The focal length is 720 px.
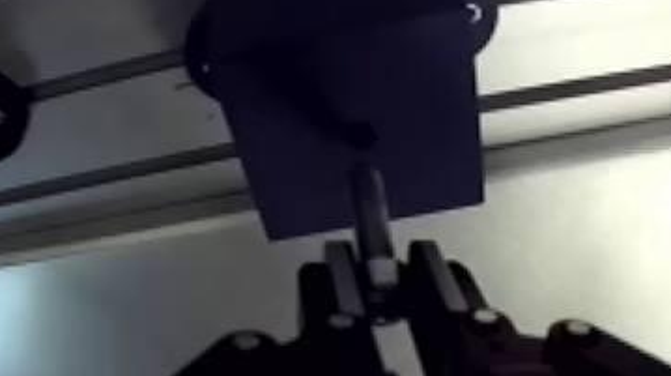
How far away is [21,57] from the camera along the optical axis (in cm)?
26.4

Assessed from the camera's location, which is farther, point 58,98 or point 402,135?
point 58,98

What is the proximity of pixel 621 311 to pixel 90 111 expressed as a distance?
0.301 metres

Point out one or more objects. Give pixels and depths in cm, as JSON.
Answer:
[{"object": "slotted table", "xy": [623, 234], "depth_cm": 34.2}, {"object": "dark cube block", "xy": [344, 66], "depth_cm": 19.9}]

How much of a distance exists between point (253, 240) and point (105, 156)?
7.9 cm

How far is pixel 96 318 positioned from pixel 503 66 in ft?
0.794

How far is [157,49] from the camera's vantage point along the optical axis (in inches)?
10.53

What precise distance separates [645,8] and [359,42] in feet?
0.481

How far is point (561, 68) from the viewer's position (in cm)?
28.7

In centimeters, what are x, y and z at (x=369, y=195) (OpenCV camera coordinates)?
(0.9, 0.2, 19.5)

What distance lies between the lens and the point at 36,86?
282 mm

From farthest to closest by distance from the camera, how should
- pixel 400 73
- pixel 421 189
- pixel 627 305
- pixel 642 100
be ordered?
pixel 627 305, pixel 642 100, pixel 421 189, pixel 400 73

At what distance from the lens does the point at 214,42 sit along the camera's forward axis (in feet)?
0.657

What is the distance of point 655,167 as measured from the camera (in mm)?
313

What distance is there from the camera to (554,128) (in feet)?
1.010

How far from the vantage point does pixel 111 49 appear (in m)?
0.266

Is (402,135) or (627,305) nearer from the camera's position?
(402,135)

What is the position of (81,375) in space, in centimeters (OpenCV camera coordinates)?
(-15.0, 11.2, 39.8)
